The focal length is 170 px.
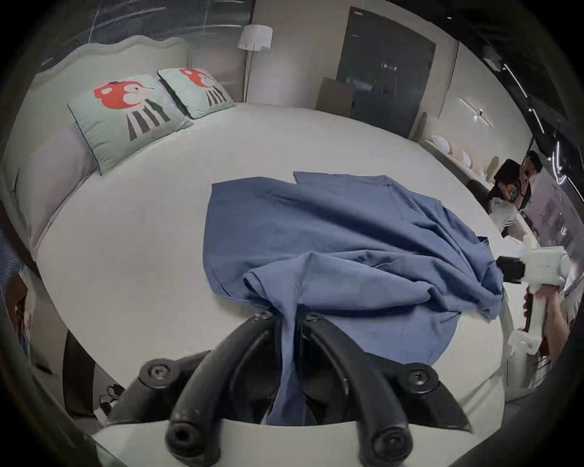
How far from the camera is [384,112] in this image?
2.065 metres

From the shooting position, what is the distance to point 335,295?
0.146 m

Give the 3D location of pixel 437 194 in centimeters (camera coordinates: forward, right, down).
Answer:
(39.6, 44.3, -11.8)

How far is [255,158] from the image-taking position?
1.135 feet

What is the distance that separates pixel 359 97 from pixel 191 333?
3.045 meters

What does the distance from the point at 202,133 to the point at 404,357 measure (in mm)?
687

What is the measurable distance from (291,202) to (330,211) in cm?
5.4

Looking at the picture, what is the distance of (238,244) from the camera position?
18.1cm

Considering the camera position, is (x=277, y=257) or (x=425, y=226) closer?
(x=277, y=257)

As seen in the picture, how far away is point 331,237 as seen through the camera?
0.655 feet

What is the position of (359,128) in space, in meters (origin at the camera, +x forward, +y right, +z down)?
(0.816, 0.383, -0.596)

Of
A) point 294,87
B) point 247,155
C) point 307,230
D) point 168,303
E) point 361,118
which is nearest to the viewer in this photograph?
point 168,303

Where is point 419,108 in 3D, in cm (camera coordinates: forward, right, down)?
(182.2, 209.4, -204.4)

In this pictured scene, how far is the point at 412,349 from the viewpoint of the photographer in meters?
0.119

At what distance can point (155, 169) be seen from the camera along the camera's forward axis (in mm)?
289

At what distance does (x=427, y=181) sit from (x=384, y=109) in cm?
258.0

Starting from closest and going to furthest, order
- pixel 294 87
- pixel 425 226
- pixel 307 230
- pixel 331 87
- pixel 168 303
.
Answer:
pixel 168 303 < pixel 307 230 < pixel 425 226 < pixel 331 87 < pixel 294 87

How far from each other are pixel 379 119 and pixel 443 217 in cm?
279.8

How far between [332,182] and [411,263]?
0.197 metres

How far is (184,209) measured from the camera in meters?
0.221

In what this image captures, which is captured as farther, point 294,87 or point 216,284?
point 294,87

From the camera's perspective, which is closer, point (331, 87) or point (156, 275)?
point (156, 275)

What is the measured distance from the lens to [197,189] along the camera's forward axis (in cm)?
25.4
